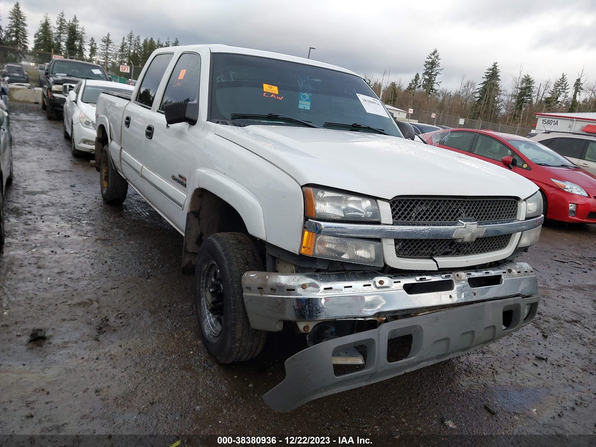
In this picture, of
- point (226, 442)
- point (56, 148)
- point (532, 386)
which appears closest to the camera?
point (226, 442)

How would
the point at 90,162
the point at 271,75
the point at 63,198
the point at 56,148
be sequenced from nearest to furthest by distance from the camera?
the point at 271,75, the point at 63,198, the point at 90,162, the point at 56,148

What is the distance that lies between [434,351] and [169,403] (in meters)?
1.41

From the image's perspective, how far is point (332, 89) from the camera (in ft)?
12.1

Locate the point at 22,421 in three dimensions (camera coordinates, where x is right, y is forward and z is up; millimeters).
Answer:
(-1336, 2166, -958)

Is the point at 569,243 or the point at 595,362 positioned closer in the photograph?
the point at 595,362

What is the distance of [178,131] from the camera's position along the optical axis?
3357mm

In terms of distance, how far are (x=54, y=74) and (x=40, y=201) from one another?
35.3ft

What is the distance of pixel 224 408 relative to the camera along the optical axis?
7.88 feet

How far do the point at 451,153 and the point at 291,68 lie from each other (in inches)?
56.9

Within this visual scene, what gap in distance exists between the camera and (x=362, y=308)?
2020 mm

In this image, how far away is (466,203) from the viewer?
2.40 m

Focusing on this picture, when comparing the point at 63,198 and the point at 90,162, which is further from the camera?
the point at 90,162

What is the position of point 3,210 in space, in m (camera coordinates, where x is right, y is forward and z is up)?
(-3.24, 4.92, 0.15)

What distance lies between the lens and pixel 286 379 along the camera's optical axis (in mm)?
2027

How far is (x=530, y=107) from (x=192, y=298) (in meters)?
68.2

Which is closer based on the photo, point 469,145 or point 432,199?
point 432,199

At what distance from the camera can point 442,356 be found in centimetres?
223

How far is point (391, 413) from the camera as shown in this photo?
8.23 feet

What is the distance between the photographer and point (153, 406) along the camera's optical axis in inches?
93.0

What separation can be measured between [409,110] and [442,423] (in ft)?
120

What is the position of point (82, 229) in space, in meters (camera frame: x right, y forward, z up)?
(-2.43, 5.04, -0.06)

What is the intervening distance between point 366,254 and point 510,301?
919mm
